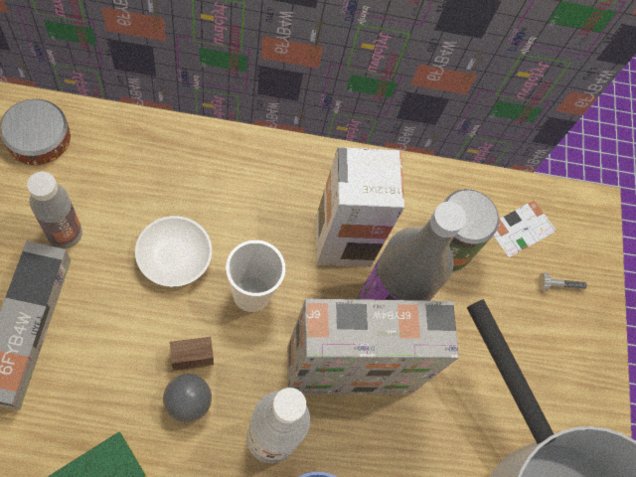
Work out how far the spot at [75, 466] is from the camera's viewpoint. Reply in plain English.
It's about 82.9 cm away.
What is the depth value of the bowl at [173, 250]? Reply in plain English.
I'd estimate 96.9 cm.
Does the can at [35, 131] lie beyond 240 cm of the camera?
No
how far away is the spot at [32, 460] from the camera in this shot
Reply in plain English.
Looks like 85.7 cm.
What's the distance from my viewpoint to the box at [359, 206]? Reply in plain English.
About 82.0 cm.
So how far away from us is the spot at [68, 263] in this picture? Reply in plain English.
Roughly 93.9 cm.
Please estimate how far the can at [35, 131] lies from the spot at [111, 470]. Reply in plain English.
About 44.2 cm apart.
